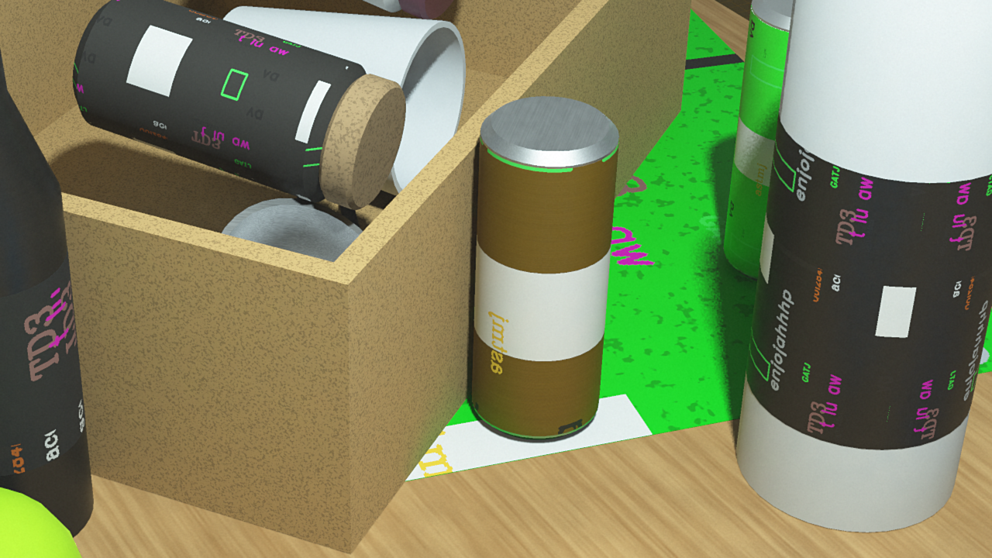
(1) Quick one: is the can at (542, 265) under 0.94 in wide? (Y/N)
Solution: N
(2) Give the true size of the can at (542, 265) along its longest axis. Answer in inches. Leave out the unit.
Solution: 5.5
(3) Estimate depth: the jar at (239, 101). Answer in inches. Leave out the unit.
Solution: 30.5
